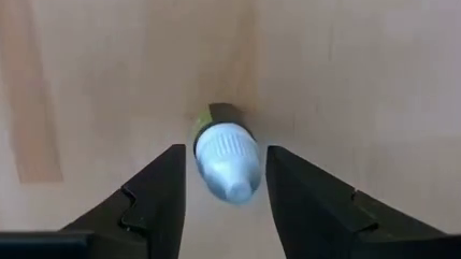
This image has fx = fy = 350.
Edge to edge, how wide is the bottle? Answer: about 1.9cm
What's the depth to the bottle? Answer: about 10.3cm
